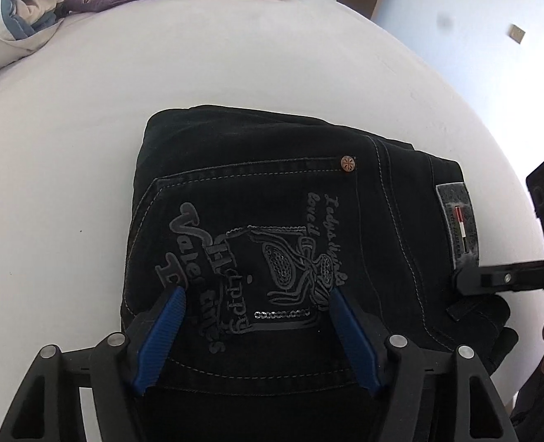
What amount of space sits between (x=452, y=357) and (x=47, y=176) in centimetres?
29.0

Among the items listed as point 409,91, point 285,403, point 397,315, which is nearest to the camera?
point 285,403

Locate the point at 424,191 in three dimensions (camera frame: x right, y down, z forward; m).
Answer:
(0.124, -0.024, 0.181)

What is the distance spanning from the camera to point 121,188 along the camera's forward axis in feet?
0.544

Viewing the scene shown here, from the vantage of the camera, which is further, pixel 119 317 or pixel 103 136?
pixel 103 136

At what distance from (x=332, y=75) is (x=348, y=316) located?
0.352 metres

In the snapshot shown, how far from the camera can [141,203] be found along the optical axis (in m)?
0.127

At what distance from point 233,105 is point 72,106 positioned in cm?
19.5

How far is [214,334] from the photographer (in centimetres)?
11.1

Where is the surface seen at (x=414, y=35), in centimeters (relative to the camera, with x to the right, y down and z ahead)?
(125.3, -161.1, 152.4)

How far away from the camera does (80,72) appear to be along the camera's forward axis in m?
0.252

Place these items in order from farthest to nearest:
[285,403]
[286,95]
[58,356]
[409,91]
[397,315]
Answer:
[409,91] → [286,95] → [397,315] → [285,403] → [58,356]

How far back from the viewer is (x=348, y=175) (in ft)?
0.513

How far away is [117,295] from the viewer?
127 millimetres

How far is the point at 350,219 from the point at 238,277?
7.4 cm

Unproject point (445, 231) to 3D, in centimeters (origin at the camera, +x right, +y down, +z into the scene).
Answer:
(14.2, 0.7, 17.5)

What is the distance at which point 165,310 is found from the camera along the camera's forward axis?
92 millimetres

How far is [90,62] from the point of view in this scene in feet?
0.890

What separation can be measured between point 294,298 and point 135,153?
0.552 ft

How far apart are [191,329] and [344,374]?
0.078 meters

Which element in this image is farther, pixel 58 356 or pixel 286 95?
pixel 286 95

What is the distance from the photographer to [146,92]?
9.23 inches

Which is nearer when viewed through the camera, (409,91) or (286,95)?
(286,95)
